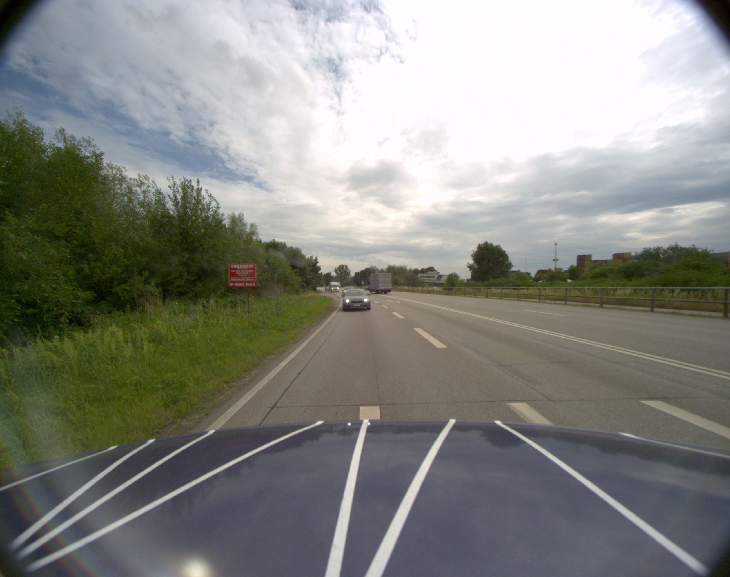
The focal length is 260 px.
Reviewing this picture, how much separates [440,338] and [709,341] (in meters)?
6.70

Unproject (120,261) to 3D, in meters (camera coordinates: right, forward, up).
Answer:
(-10.46, 10.91, 1.26)

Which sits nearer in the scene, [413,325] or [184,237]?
[413,325]

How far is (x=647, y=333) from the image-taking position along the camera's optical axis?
773 centimetres

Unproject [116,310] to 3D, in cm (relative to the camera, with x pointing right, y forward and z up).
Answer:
(-1072, 1100, -81)

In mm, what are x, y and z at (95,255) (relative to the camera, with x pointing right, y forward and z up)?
(-12293, 11612, 1641)

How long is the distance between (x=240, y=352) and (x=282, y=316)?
6.23 m

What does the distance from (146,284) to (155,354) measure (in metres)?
8.97

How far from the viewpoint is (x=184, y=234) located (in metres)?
13.9

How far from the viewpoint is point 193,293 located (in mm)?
13621

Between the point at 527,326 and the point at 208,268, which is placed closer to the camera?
the point at 527,326

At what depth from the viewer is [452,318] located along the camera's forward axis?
1225 cm

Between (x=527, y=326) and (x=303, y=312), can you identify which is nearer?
(x=527, y=326)

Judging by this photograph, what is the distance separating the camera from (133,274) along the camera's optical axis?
37.3 feet

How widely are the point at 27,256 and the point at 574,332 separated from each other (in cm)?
1531

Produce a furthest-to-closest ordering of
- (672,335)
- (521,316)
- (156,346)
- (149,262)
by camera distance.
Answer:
(149,262) > (521,316) > (672,335) > (156,346)

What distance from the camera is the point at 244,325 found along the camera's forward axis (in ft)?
32.4

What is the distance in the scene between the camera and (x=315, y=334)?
30.3 feet

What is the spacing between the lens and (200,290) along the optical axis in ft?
46.2

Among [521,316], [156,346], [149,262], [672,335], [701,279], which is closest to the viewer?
[156,346]

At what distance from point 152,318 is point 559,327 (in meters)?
14.3

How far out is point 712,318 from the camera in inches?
420

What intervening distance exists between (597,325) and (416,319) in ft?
22.0
